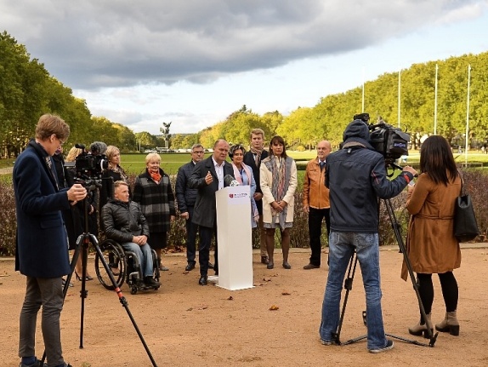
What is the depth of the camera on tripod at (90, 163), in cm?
516.8
